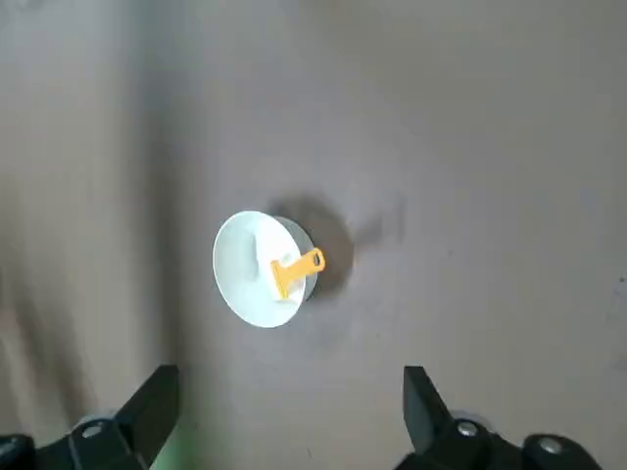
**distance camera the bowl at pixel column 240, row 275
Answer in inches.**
16.7

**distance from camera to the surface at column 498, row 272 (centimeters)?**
30.3

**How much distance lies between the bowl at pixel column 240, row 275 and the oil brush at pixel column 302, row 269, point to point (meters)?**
0.112

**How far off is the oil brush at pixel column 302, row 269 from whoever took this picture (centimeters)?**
33.8

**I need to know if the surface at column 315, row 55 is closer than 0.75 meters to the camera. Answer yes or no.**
Yes.

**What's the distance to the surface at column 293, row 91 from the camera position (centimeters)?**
37.3

